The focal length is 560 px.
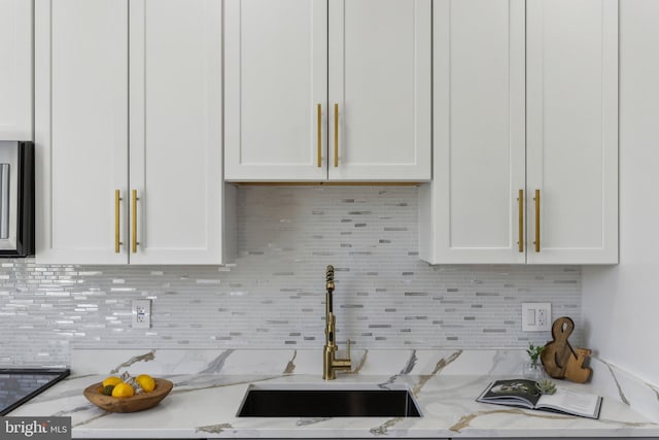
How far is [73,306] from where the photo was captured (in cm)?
223

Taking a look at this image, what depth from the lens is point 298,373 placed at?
7.29 feet

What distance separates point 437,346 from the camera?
2250 mm

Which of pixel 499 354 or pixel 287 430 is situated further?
pixel 499 354

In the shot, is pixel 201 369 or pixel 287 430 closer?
pixel 287 430

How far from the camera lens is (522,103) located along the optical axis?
1938 mm

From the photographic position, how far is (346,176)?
76.1 inches

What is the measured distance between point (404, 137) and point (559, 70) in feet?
1.94

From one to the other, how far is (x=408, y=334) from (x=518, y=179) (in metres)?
0.76

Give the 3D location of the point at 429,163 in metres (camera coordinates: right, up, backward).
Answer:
(0.35, 0.20, -1.93)

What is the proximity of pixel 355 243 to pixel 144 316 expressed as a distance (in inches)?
35.1

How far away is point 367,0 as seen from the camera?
6.33 feet

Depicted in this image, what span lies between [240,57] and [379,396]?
1329mm

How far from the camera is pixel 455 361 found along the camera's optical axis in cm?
223

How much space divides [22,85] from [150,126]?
0.46 meters

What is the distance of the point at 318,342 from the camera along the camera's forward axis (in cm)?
224

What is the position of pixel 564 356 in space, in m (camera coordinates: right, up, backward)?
(0.90, -0.52, -2.14)

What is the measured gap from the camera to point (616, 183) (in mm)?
1946

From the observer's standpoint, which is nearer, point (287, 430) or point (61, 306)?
point (287, 430)

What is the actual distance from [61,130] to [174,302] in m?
0.77

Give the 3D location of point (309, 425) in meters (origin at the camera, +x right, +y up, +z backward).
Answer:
(-0.06, -0.62, -1.68)
